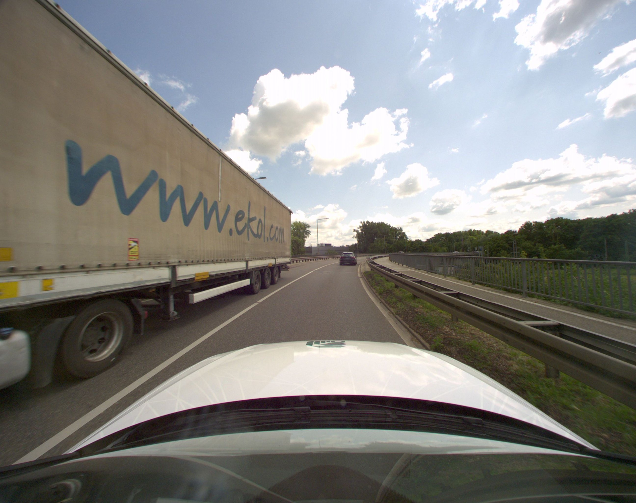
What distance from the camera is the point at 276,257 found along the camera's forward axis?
1095 cm

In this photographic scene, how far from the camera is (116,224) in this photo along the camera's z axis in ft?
10.4

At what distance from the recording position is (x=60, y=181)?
257 cm

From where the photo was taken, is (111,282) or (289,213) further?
(289,213)

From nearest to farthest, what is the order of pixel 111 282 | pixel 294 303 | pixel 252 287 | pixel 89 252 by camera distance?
pixel 89 252 → pixel 111 282 → pixel 294 303 → pixel 252 287

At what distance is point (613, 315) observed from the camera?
432cm

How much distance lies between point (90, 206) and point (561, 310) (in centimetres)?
803

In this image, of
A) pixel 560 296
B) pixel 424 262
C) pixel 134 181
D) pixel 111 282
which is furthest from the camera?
pixel 424 262

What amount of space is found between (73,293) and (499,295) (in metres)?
8.56

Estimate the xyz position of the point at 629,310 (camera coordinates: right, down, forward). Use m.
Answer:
(5.19, 1.00, 4.02)

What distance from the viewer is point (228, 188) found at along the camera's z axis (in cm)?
646

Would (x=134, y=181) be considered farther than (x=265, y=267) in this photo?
No

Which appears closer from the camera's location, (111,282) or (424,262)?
(111,282)

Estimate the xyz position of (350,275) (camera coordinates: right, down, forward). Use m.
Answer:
(1.82, 1.62, 15.58)

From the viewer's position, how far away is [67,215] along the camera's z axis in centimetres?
261

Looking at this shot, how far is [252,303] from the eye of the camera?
752 cm

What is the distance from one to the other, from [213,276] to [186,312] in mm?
928

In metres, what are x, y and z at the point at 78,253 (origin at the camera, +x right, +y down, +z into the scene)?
(-2.78, 0.04, 2.71)

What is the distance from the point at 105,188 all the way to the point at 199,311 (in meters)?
3.23

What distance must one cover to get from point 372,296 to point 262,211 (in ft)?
17.0

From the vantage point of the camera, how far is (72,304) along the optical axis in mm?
2623

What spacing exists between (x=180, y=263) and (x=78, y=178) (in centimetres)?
195

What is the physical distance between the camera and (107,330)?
3.03 metres
